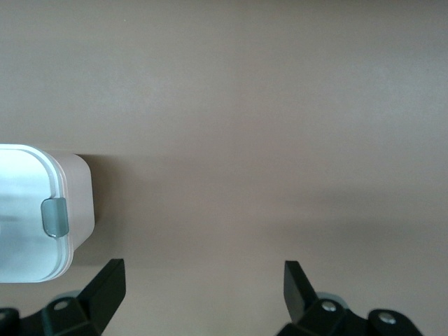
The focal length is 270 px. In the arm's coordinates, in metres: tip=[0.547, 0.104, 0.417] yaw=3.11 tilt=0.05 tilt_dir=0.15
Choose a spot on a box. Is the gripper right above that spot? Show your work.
Box: at (28, 210)
Where the gripper would land: (227, 173)
Gap right in the picture ≈ -0.313 m
Gap up in the picture ≈ -0.034 m
Picture right, in the arm's axes = (cos(yaw), sin(yaw)) = (cos(3.11), sin(3.11)) = (-1.000, 0.032)
Picture up, in the arm's axes = (-sin(yaw), cos(yaw)) = (-0.032, -1.000)
Move = gap right × picture right + gap up × picture up = -0.313 × (-1.000, 0.032) + (-0.034) × (-0.032, -1.000) = (0.314, 0.024) m
Target = tip + move = (0.547, 0.104) + (0.314, 0.024) = (0.861, 0.128) m
Length of the move = √(0.314² + 0.024²) = 0.315 m
Lined up (within 0.02 m)? 0.315 ≥ 0.02, so no
